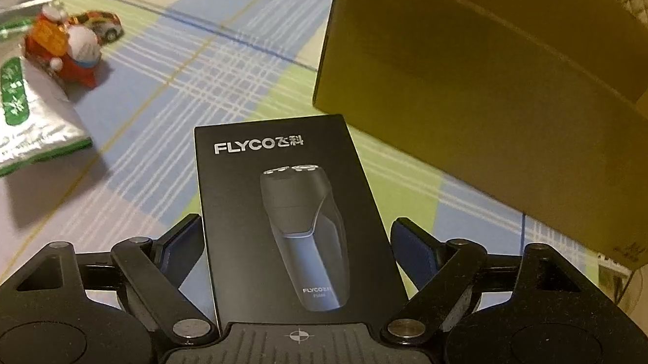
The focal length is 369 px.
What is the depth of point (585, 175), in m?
0.186
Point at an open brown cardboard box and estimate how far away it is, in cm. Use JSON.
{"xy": [472, 72], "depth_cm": 18.8}
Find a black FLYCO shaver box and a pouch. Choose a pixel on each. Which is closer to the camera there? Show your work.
Black FLYCO shaver box: at (285, 189), depth ≈ 14.2 cm
Pouch: at (21, 110), depth ≈ 18.1 cm
Comparison: 14.2 < 18.1
Closer to the camera: black FLYCO shaver box
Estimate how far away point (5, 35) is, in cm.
23.8
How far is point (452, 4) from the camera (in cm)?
16.7
